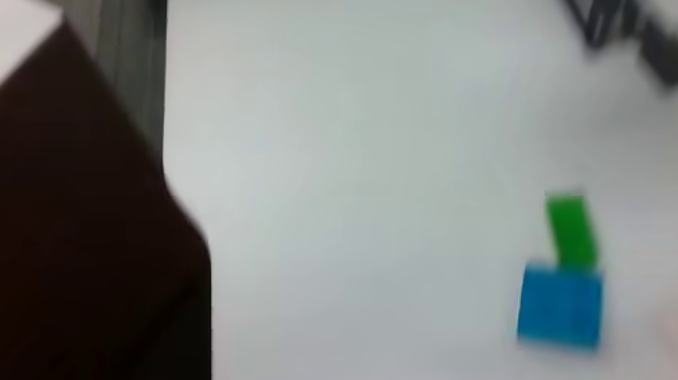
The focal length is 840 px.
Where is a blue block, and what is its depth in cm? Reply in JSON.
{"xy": [561, 301], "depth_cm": 33.3}
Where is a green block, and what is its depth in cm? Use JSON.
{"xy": [568, 214], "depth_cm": 35.3}
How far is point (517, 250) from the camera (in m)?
0.358
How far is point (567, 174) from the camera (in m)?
0.375
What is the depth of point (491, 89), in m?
0.407
